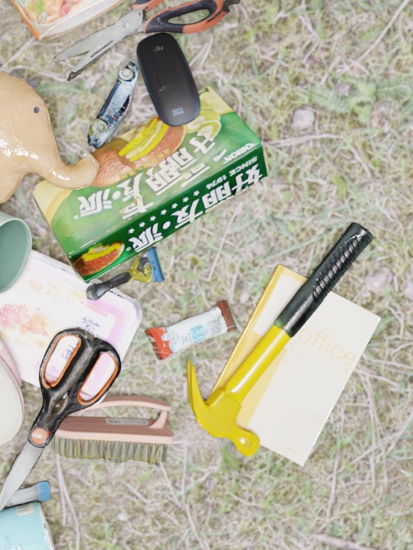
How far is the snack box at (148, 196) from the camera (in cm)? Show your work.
Endpoints: (54, 238), (247, 124)
True size: about 24.6 cm
Size in pixels = sqrt((247 - 54)^2 + (238 - 124)^2) = 224 px
Focal length: about 700 px
Depth = focal length * true size / size in pixels = 700 * 24.6 / 224 = 76.9 cm
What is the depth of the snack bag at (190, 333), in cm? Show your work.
Endpoints: (152, 346), (232, 315)
True size: about 10.2 cm
Size in pixels = sqrt((232 - 152)^2 + (346 - 315)^2) = 86 px
Depth = focal length * true size / size in pixels = 700 * 10.2 / 86 = 83.0 cm
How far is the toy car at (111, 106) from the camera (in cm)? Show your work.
Endpoints: (137, 66), (93, 148)
True size: about 10.6 cm
Size in pixels = sqrt((137 - 93)^2 + (148 - 66)^2) = 93 px
Depth = focal length * true size / size in pixels = 700 * 10.6 / 93 = 79.8 cm
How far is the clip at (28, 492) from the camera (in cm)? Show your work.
Endpoints: (7, 503), (50, 496)
True size: about 5.2 cm
Size in pixels = sqrt((50 - 7)^2 + (503 - 496)^2) = 44 px
Depth = focal length * true size / size in pixels = 700 * 5.2 / 44 = 82.7 cm
